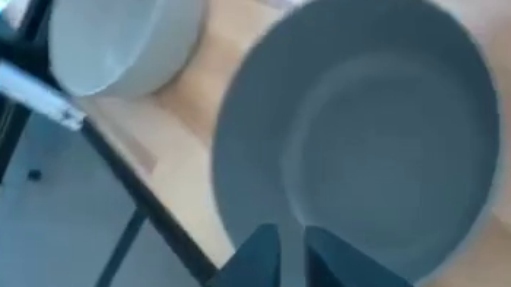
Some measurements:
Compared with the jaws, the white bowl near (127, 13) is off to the left.
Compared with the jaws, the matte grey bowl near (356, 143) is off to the right.
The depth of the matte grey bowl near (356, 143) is 28.6 cm.
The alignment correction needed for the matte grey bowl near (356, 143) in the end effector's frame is 4.9 cm to the right and 3.3 cm down.
